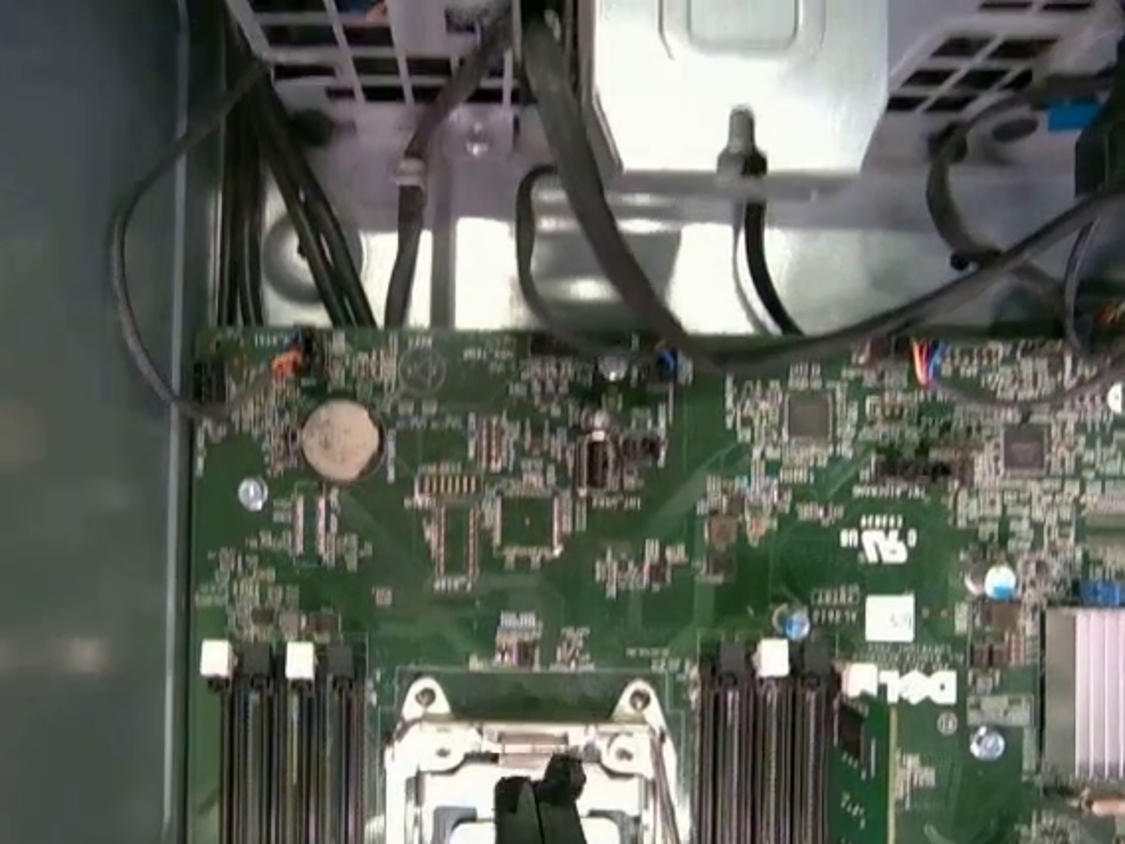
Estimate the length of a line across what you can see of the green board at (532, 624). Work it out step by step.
Actual span ≈ 22.8 cm
Endpoints: (193, 606), (1040, 653)
Span in pixels = √((1040 − 193)² + (653 − 606)²) = 848 px
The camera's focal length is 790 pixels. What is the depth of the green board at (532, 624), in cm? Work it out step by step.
Distance from the camera = focal length × actual span / span in pixels = 790 × 22.8 / 848 = 21.2 cm
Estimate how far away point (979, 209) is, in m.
0.225
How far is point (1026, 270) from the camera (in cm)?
20.4
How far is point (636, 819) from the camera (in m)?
0.204
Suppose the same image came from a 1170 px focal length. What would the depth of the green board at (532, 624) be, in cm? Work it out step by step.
Distance from the camera = focal length × actual span / span in pixels = 1170 × 22.8 / 848 = 31.5 cm
